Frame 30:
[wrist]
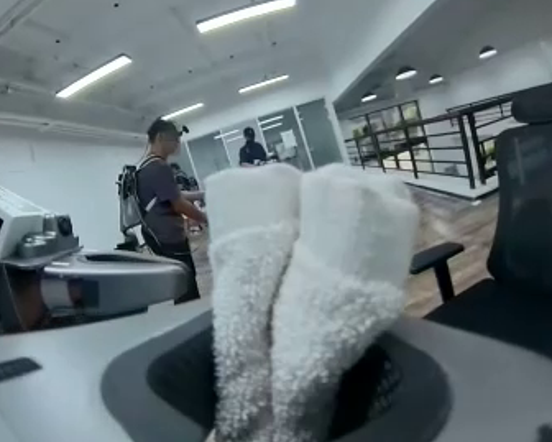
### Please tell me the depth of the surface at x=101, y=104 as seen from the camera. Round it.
15 feet

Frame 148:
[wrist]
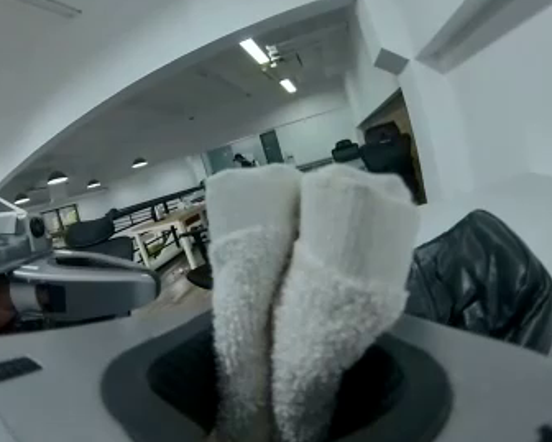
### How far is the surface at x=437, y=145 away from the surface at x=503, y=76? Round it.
2 feet

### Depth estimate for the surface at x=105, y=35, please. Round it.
6 feet

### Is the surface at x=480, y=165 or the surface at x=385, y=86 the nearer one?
the surface at x=480, y=165

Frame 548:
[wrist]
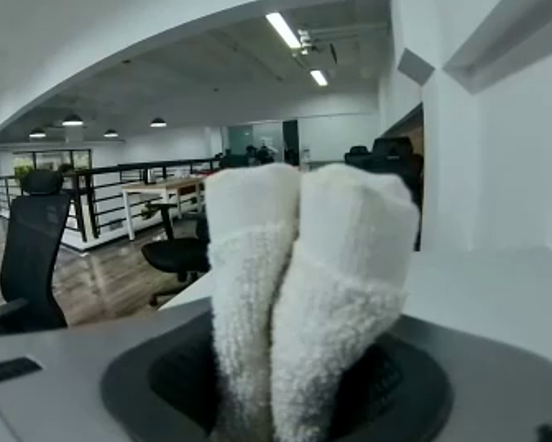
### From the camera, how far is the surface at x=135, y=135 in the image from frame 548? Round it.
17 feet

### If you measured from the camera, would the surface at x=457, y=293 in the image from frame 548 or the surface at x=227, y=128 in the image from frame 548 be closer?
the surface at x=457, y=293 in the image from frame 548

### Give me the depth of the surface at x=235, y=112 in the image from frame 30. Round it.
18 feet

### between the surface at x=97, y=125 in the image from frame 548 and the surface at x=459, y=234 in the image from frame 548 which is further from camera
the surface at x=97, y=125 in the image from frame 548

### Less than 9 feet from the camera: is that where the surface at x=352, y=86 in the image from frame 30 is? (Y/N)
N

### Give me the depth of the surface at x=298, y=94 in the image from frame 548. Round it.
17 feet

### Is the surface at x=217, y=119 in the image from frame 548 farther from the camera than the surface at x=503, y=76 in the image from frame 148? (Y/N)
Y

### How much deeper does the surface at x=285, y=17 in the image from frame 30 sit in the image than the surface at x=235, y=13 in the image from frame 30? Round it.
5 feet

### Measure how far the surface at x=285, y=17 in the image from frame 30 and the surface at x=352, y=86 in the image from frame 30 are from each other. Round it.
7 feet

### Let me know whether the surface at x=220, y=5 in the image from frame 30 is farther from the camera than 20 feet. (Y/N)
N

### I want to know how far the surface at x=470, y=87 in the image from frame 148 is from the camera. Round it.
3 feet

